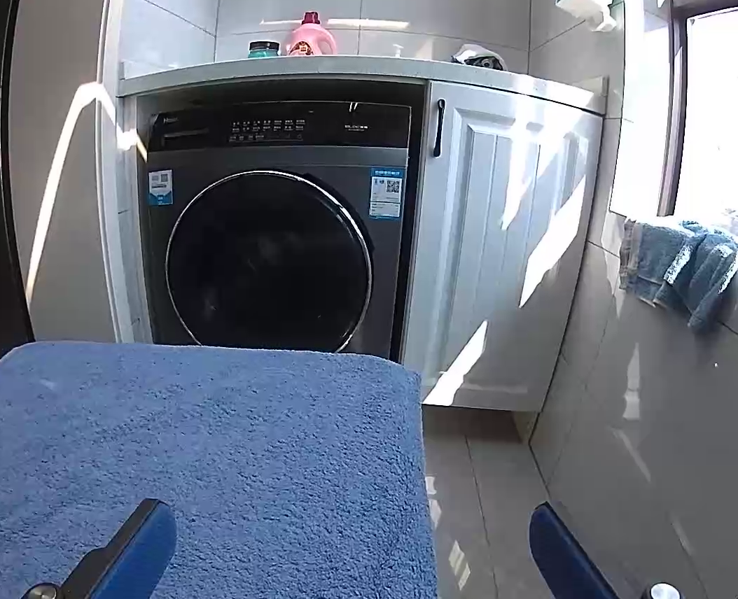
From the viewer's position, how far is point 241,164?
864mm

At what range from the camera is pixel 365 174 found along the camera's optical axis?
87.4 centimetres

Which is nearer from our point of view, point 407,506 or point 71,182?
point 407,506

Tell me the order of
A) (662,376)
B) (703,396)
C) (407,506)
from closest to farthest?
(407,506) < (703,396) < (662,376)

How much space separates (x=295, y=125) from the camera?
845 millimetres

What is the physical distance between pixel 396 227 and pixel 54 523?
812mm

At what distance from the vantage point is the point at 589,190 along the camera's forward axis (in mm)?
890

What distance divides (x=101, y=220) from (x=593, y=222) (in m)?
1.123

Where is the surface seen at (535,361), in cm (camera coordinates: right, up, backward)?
(42.7, -14.6, -104.0)

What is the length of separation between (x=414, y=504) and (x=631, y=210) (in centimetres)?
83.0

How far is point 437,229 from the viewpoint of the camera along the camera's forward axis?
0.939 m

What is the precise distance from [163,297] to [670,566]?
118.7 centimetres

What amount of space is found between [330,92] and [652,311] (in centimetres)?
76.3

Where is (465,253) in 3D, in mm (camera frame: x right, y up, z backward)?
(217, 108, -956)

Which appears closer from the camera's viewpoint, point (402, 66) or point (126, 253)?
point (402, 66)

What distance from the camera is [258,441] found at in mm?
370

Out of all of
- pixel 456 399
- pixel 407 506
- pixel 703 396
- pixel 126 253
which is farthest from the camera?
pixel 456 399

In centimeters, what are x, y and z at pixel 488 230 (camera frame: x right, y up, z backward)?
(26.5, 16.1, -93.7)

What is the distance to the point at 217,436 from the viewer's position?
372 millimetres

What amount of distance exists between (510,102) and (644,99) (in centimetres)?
31.1

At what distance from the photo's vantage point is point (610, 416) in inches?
29.29

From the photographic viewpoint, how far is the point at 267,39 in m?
1.336
